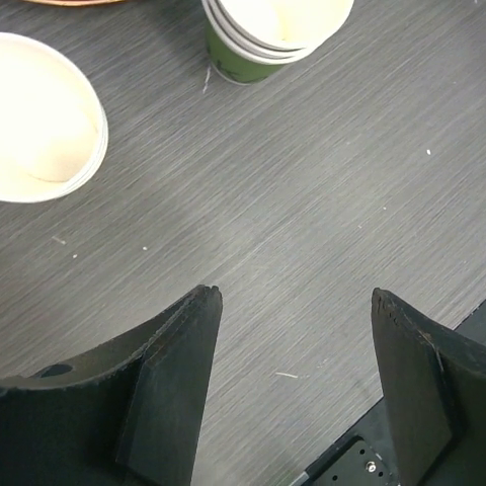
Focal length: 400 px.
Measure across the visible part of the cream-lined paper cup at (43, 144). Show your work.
Physical span ≈ 8.4 cm
Edge pixels: (43, 44), (43, 200)
Apparent span = 200 − 44 = 156 px
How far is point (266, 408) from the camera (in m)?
0.402
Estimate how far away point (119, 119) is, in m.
0.333
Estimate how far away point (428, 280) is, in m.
0.449
